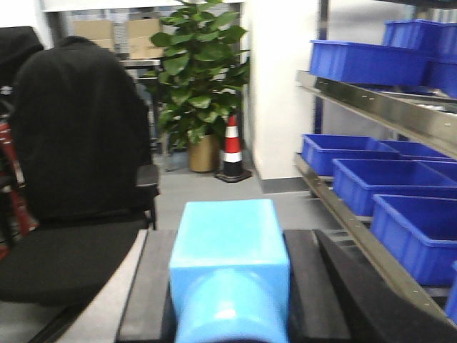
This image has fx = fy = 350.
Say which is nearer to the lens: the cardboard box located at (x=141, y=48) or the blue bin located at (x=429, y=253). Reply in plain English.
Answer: Of the cardboard box located at (x=141, y=48) and the blue bin located at (x=429, y=253), the shallower in depth is the blue bin.
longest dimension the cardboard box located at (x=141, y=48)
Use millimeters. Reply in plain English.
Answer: The maximum extent of the cardboard box located at (x=141, y=48) is roughly 223 mm.
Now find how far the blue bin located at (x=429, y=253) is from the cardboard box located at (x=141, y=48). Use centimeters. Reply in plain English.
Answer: The blue bin located at (x=429, y=253) lies at a distance from the cardboard box located at (x=141, y=48) of about 229.2 cm.
